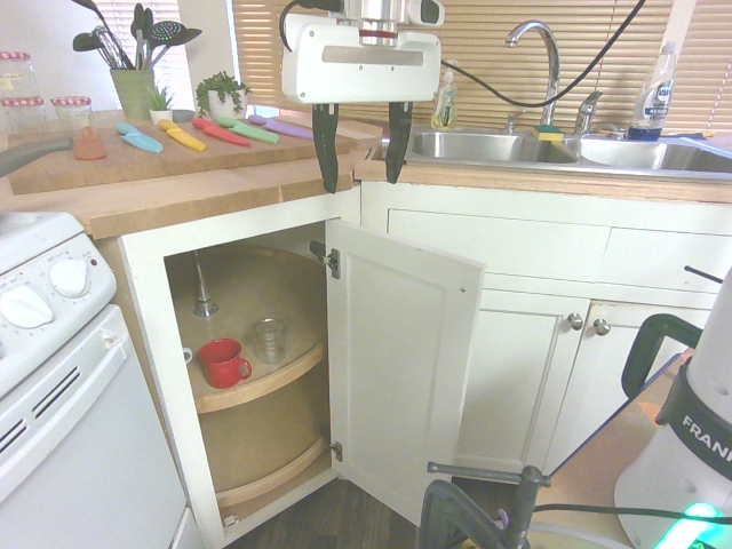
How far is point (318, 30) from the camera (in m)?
0.43
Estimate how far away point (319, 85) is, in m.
0.45
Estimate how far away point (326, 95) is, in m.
0.46
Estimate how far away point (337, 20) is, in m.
0.45
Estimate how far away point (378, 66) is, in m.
0.48
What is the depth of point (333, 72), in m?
0.45
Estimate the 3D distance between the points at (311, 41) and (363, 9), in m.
0.06
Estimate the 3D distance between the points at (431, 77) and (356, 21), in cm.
12.5
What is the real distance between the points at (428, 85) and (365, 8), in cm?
13.0
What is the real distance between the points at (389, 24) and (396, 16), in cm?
1.3
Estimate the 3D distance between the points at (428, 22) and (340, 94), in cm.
12.8
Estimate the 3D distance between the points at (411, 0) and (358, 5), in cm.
5.9
